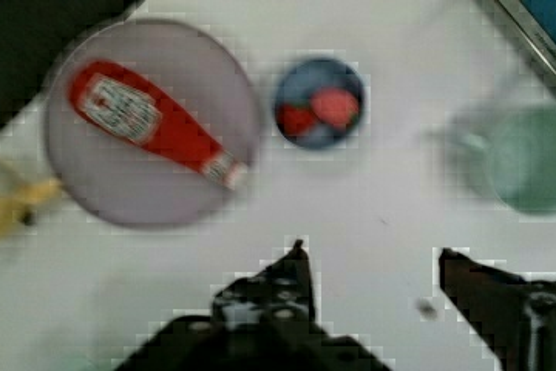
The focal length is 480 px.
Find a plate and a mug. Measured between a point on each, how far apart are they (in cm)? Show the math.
Plate: at (127, 189), depth ≈ 57.9 cm
Mug: at (541, 158), depth ≈ 58.1 cm
Difference in the image plane ≈ 50.4 cm
Depth difference = 58.1 − 57.9 = 0.2 cm
Distance = √(difference in the image plane² + depth difference²) = √(50.4² + 0.2²) = 50.4 cm
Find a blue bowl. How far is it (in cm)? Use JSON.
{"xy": [309, 78], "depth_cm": 58.8}
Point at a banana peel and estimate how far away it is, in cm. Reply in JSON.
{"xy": [0, 209], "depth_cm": 55.6}
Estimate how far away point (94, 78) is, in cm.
55.6
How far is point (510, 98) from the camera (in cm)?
59.4
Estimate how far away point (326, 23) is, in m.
0.595
